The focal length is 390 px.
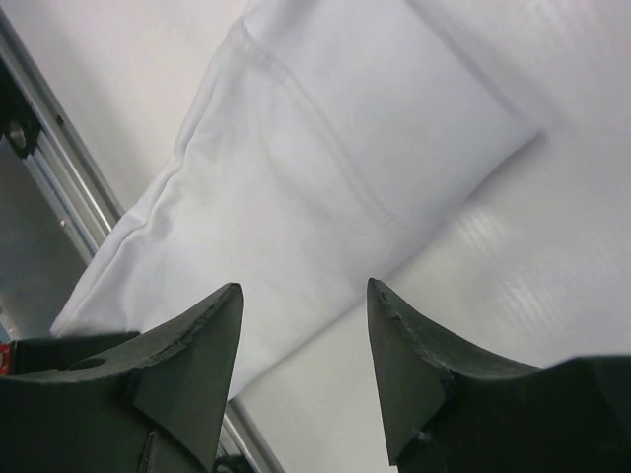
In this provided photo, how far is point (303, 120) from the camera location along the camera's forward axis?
0.220m

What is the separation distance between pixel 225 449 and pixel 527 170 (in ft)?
1.325

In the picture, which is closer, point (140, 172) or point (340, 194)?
point (340, 194)

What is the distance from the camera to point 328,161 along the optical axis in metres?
0.220

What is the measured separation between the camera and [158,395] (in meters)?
0.071

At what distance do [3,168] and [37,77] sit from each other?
8.02 inches

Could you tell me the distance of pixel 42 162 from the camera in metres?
0.437

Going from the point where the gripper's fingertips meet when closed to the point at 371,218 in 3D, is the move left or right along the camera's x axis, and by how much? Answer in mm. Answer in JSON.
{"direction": "right", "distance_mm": 35}

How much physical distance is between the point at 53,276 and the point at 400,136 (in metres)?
0.540

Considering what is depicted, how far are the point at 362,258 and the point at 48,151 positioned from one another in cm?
38.9

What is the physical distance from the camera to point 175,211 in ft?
1.052

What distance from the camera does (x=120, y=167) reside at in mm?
348

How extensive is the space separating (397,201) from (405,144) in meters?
0.030

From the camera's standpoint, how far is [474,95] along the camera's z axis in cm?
16.7

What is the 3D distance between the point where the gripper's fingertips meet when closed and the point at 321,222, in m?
0.093

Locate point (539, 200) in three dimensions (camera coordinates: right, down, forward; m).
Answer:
(0.095, -0.017, 0.166)

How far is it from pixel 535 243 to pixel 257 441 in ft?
1.058

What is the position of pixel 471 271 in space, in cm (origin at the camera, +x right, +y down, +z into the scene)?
(7.7, 1.6, 19.3)

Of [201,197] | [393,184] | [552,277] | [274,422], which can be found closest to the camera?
[552,277]

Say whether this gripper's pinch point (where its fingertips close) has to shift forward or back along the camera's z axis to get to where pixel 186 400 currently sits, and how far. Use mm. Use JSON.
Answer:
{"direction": "back", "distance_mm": 63}

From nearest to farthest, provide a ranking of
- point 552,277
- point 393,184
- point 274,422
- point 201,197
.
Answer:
point 552,277 < point 393,184 < point 201,197 < point 274,422

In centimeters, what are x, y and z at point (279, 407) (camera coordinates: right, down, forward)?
(-3.3, 14.5, 33.4)

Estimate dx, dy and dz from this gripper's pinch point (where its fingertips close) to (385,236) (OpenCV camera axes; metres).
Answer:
(0.042, -0.021, 0.066)

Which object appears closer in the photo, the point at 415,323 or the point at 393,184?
the point at 415,323

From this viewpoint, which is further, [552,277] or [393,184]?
[393,184]

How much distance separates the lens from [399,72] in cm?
18.1

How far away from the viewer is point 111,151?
34.8 cm
